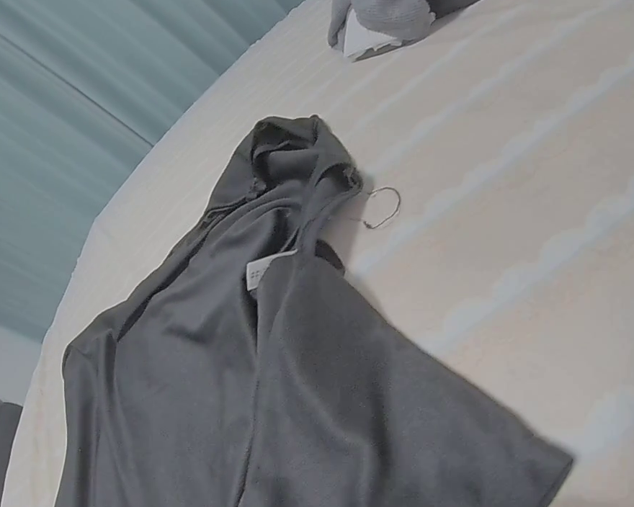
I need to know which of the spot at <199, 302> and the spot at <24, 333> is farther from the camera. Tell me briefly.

The spot at <24, 333>, I'd say.

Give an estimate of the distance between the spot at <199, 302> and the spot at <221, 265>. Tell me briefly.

approx 4.2 centimeters

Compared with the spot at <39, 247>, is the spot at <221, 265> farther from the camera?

No.

